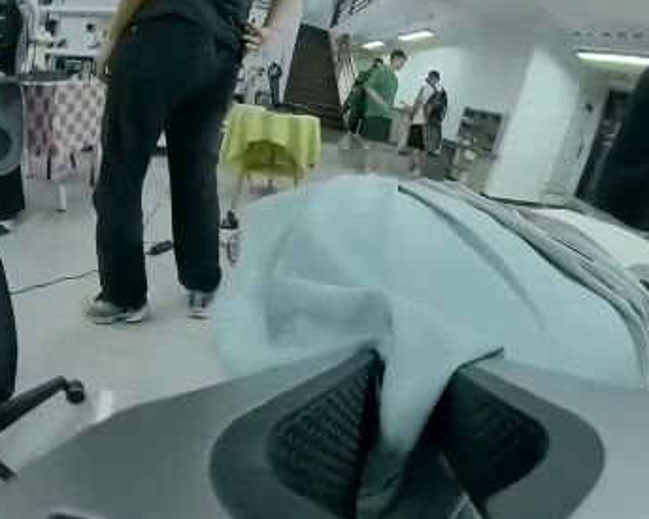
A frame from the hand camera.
- For my depth test, please say which of pixel <589, 29> and pixel <468, 55> is the farther object.
- Pixel <468, 55>.
- How much distance separates the camera from pixel <385, 161>?
- 404 cm.
- Tell me the distance from the viewpoint to pixel <457, 4>.
- 280 cm.
- how far past pixel <155, 263> is pixel <570, 50>, depth-wise
- 105 cm.
- What distance separates pixel <457, 38> from the camera?
- 374 cm.
- what is distance between pixel <589, 29> and pixel <570, 50>
- 61 cm.
